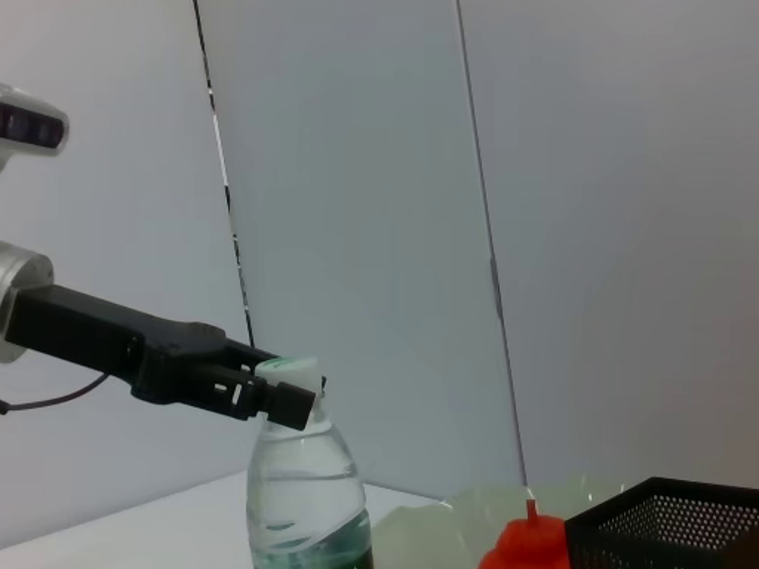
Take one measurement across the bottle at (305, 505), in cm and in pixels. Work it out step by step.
True size ≈ 6.0 cm
Endpoints: (247, 512), (364, 498)
Apparent size = √((364 − 247)² + (512 − 498)²) = 118 px
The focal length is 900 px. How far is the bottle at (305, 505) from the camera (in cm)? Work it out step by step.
Distance from the camera = focal length × true size / apparent size = 900 × 6.0 / 118 = 45.8 cm
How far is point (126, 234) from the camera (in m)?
0.95
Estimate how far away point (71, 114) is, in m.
0.92
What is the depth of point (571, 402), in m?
0.67
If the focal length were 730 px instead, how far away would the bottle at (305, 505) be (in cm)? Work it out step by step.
Distance from the camera = focal length × true size / apparent size = 730 × 6.0 / 118 = 37.1 cm
